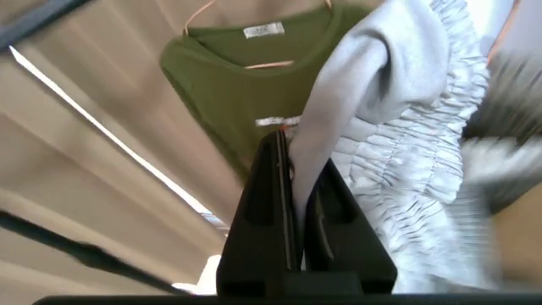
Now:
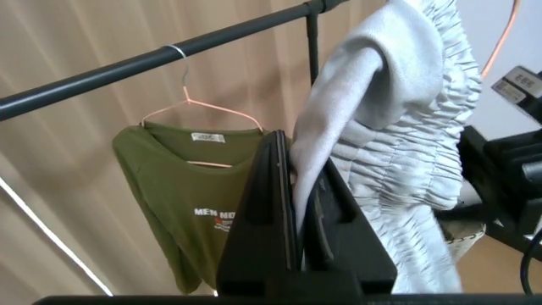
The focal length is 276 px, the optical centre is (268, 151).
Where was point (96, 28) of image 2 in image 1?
out of view
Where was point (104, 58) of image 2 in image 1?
out of view
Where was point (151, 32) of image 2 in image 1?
out of view
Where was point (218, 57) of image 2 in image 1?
out of view
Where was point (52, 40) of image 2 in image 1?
out of view
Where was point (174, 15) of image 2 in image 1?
out of view
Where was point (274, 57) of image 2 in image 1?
out of view
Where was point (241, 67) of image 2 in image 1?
out of view
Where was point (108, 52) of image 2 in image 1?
out of view
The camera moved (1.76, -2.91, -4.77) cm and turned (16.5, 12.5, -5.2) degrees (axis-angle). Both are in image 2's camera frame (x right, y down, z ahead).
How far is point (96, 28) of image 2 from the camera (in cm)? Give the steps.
Same point in image 1: out of view, so can't triangulate
Depth ≈ 47.5 cm
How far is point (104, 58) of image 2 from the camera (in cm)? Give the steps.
Same point in image 1: out of view, so can't triangulate
Depth ≈ 49.8 cm
